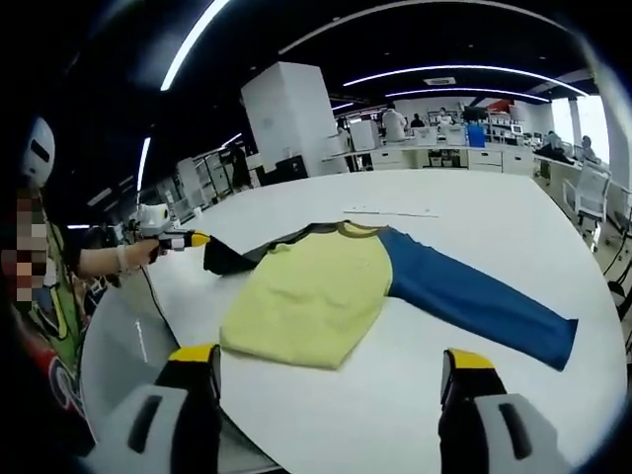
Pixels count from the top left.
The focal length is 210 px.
[request] What's the distance to the spot at (294,260) from the camera position? (in cm) Reply in plain English.
[reply] As far as I can tell, the spot at (294,260) is 43.6 centimetres from the camera.
[request] the spot at (384,168) vs the spot at (211,186), which is further away
Reply in plain English.
[reply] From the camera's viewpoint, the farther of the spot at (384,168) and the spot at (211,186) is the spot at (211,186).
[request] Hey, which is nearer the camera, the spot at (181,243) or the spot at (293,328)? Reply in plain English.
[reply] The nearer to the camera, of the spot at (181,243) and the spot at (293,328), is the spot at (293,328).
[request] From the camera, how far is the spot at (364,151)? (in cm) Reply in plain English.
[reply] The spot at (364,151) appears at a camera distance of 230.7 centimetres.
[request] For this image, determine the depth of the spot at (466,250). (in cm) Reply in plain English.
[reply] Seen from the camera, the spot at (466,250) lies at a depth of 32.9 centimetres.
